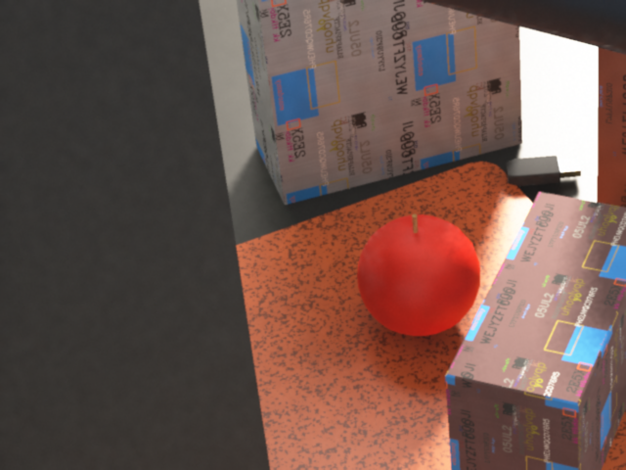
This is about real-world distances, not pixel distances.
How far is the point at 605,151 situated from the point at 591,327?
0.162 metres

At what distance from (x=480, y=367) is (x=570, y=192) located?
24.4 cm

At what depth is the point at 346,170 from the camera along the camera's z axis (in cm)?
105.3

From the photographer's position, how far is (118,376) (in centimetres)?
76.6

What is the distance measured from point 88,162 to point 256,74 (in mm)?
344

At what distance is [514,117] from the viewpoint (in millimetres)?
1065

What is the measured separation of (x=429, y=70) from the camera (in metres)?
1.028

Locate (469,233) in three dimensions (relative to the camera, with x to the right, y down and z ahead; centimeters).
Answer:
(8.6, -0.1, 101.7)

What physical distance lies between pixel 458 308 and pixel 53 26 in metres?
0.335

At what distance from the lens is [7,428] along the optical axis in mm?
764

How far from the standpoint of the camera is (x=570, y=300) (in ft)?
2.790

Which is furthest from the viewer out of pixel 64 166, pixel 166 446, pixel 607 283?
pixel 607 283

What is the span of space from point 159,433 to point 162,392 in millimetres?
23

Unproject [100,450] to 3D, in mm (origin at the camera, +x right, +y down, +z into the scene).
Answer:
(-90, 91, 788)

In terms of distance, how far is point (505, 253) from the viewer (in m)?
1.001

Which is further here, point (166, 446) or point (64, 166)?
point (166, 446)

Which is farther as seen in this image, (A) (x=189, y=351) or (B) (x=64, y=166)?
(A) (x=189, y=351)

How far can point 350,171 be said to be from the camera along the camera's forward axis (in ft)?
3.458

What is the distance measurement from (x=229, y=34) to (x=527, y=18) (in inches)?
26.77

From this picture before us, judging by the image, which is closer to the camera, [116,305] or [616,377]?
[116,305]

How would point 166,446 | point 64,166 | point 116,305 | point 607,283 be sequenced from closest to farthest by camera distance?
point 64,166, point 116,305, point 166,446, point 607,283

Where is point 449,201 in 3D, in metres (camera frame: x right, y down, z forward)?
(0.076, -0.019, 1.040)

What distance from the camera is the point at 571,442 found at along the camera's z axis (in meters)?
0.815
